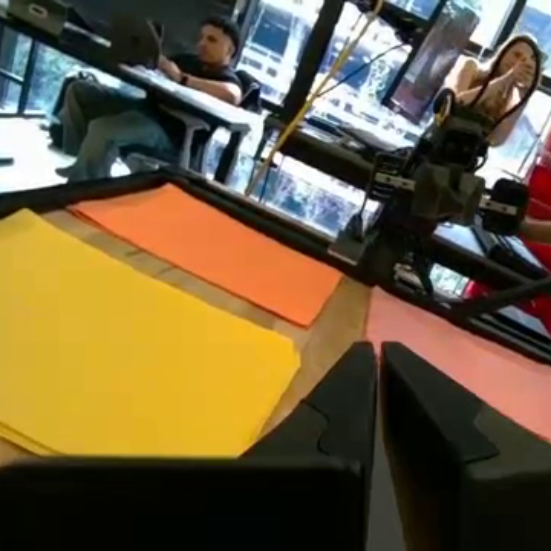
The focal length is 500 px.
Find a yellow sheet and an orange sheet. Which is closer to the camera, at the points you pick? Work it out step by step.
Yellow sheet: at (0, 322), depth ≈ 36.1 cm
Orange sheet: at (173, 227), depth ≈ 66.3 cm
Comparison: 36.1 < 66.3
Closer to the camera: yellow sheet
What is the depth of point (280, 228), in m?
0.797
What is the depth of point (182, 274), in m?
0.557
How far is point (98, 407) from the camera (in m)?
0.326
